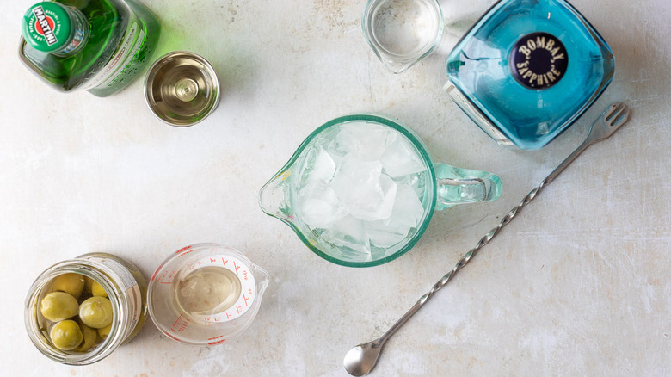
Query: What's the z-distance of the green rimmed pitcher at pixel 367,190 from the camera? Round it.
Result: 50 centimeters
Query: What's the depth of the glass jar of olives at pixel 85,308 in this frame? Round it.
Result: 51 centimeters
Query: What is the depth value of point 292,292? Round it.
Result: 57 centimeters
Query: What's the depth of point 376,154 in this frame? Round it.
Result: 51 centimeters
